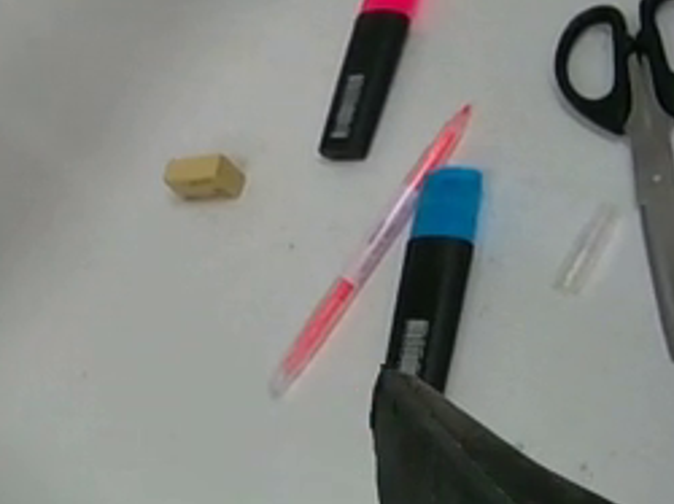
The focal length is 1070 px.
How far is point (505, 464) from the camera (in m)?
0.11
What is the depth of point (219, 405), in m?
0.46
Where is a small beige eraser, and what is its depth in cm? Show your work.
Location: (195, 176)
Edges: (165, 176), (243, 176)
Apparent size = 243 − 165 = 78 px
Real size ≈ 3.7 cm
Depth = focal length × real size / apparent size = 1070 × 3.7 / 78 = 50.8 cm
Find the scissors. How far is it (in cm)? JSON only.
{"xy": [651, 95], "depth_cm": 39.8}
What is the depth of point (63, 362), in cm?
52.7
